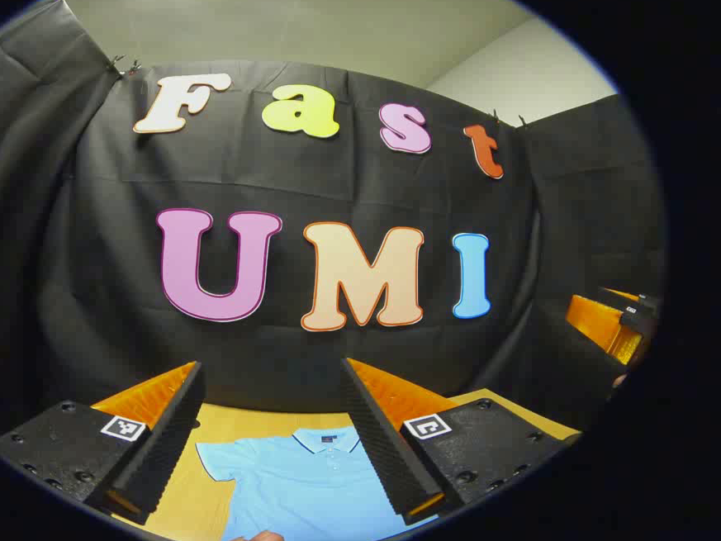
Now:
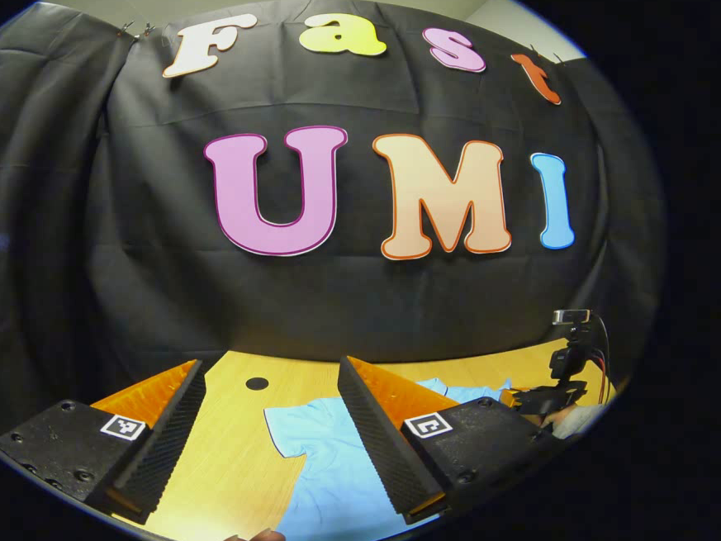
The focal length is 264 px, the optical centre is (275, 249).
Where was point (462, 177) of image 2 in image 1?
[380, 262]
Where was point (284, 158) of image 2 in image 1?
[225, 237]
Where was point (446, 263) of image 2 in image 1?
[360, 333]
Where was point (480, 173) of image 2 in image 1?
[398, 257]
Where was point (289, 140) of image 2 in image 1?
[231, 222]
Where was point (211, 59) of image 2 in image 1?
[180, 122]
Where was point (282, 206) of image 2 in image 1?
[219, 279]
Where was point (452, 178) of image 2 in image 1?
[371, 263]
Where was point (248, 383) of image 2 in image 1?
hidden
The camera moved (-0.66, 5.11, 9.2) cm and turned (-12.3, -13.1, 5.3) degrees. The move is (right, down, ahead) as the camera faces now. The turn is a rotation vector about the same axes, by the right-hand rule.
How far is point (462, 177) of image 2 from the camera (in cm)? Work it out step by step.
In image 1: (380, 262)
Lens distortion: too large to triangulate
Estimated depth ≈ 45.2 cm
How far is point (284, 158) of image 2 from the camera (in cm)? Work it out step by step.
In image 1: (225, 237)
Lens distortion: too large to triangulate
Estimated depth ≈ 54.2 cm
